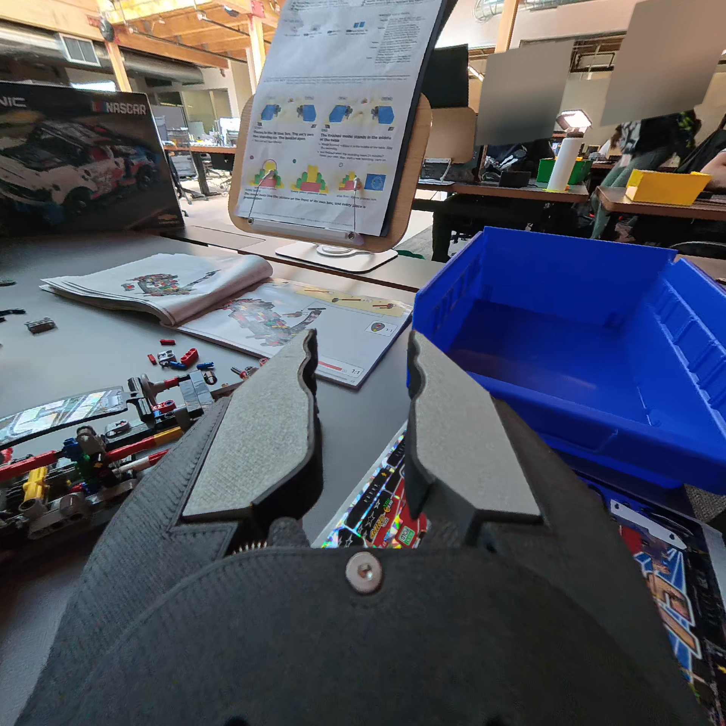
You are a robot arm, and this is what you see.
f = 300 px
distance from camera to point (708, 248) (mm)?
It's about 1242 millimetres away.
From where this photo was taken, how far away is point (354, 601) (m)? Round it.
Roughly 0.05 metres from the viewpoint.
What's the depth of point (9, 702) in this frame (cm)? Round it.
Maybe 12 centimetres.
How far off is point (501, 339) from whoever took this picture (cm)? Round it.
Somewhere near 37 centimetres.
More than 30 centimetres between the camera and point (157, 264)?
Yep.
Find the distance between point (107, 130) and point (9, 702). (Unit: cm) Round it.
About 91 centimetres apart.
